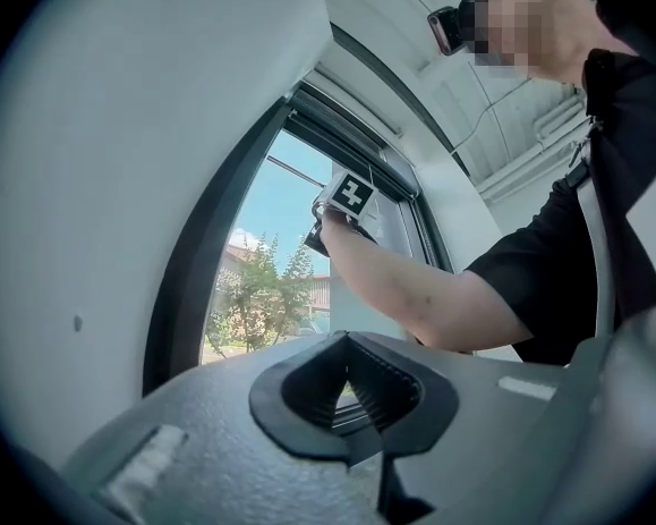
The distance between the camera and the spot at [467, 171] comes out to 1364 millimeters.
The direct distance between the spot at [467, 171] and the spot at [325, 132] works out to 1839 millimeters.
The depth of the spot at [450, 152] is 1193 millimeters.
From where the picture was taken, the spot at [218, 168] is about 199 millimeters away.
As far as I can tell, the spot at [386, 126] is 957 millimeters from the camera.
